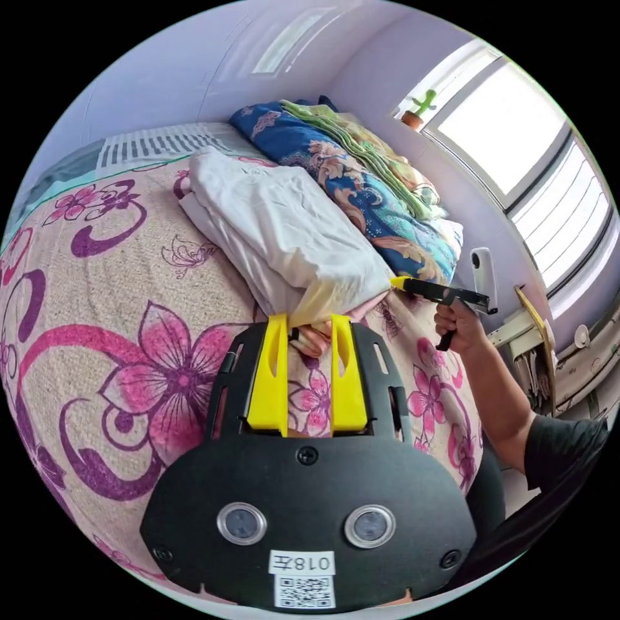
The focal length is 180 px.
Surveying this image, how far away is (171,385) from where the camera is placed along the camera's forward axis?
15.1 centimetres

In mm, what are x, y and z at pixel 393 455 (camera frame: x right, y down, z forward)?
(26, 44, 45)

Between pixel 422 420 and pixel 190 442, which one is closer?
pixel 190 442

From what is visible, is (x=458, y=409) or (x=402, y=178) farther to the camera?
(x=402, y=178)

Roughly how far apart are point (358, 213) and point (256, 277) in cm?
44.7

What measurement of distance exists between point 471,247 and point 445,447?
1228 millimetres

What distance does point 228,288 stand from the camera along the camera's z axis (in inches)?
9.42

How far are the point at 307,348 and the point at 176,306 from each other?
0.175 meters

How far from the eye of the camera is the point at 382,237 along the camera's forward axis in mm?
509

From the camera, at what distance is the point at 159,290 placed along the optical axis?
179 millimetres

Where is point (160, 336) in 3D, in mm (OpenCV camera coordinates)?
(-174, 22, 163)

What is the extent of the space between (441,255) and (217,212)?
0.661m

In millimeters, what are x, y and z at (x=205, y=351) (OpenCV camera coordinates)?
(-125, 40, 188)

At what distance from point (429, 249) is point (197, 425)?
69.2 cm

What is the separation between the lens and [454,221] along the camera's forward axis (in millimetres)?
887

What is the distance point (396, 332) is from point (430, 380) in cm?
14.7

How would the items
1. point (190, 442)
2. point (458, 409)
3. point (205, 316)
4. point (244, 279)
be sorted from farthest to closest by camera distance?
1. point (458, 409)
2. point (244, 279)
3. point (205, 316)
4. point (190, 442)

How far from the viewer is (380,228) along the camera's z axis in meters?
0.504

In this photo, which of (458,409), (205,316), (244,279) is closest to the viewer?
(205,316)

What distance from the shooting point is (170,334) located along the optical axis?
0.171 m

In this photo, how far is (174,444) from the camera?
123 mm

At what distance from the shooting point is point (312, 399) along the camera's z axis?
22.4 centimetres

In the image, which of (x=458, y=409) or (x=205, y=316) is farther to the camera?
(x=458, y=409)
